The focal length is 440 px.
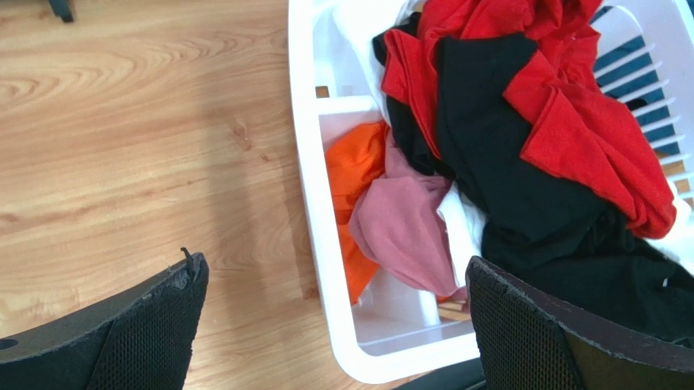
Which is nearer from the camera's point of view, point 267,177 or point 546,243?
point 546,243

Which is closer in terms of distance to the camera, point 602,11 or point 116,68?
point 116,68

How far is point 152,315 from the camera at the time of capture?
102mm

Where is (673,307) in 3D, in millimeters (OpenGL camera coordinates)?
(236, -81, -317)

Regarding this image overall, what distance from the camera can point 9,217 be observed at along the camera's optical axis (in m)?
0.365

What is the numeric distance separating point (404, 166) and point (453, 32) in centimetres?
11.8

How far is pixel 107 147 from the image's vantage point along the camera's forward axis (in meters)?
0.398

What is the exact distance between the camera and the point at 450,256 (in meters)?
0.330

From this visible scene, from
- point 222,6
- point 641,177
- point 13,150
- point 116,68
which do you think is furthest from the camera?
point 222,6

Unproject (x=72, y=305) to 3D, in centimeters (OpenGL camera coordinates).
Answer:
(-23.5, -9.4, -36.6)

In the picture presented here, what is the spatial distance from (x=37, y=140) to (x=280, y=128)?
0.218 m

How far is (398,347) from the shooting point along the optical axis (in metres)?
0.307

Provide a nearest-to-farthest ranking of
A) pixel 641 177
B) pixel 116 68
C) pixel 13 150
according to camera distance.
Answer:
pixel 641 177 → pixel 13 150 → pixel 116 68

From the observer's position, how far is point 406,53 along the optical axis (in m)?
0.345

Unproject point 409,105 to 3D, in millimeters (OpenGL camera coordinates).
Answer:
(48, 69, -346)

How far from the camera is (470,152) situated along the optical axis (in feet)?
1.082

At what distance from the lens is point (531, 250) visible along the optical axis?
0.332m

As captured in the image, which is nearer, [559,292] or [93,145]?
[559,292]

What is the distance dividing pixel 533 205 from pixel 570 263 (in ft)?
0.198

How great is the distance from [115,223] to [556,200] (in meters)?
0.366

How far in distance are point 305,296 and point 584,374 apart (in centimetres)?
36.6

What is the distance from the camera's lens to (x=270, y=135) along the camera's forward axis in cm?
44.5

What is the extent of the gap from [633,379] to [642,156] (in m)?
0.320
